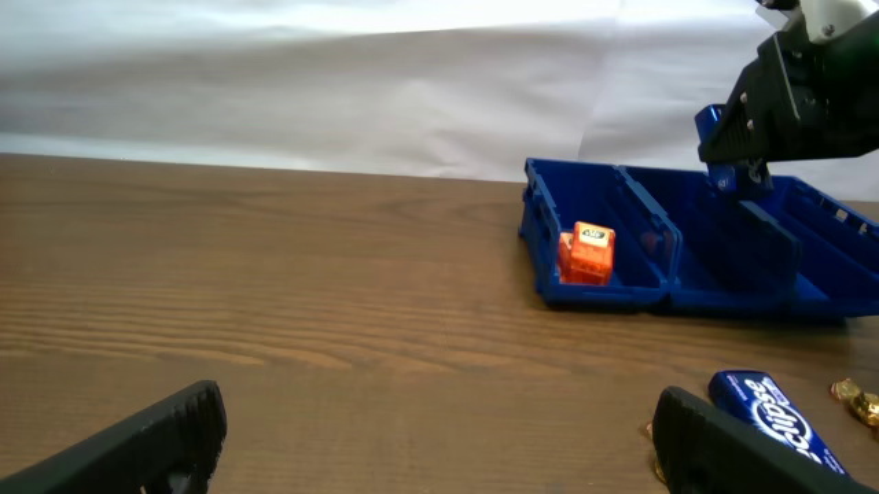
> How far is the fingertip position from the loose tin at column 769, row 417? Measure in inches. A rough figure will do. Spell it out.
Eleven inches
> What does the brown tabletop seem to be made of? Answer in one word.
Wood
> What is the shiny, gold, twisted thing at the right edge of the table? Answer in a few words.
A gold-wrapped candy
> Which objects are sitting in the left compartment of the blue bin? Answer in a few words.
Orange-wrapped blocks
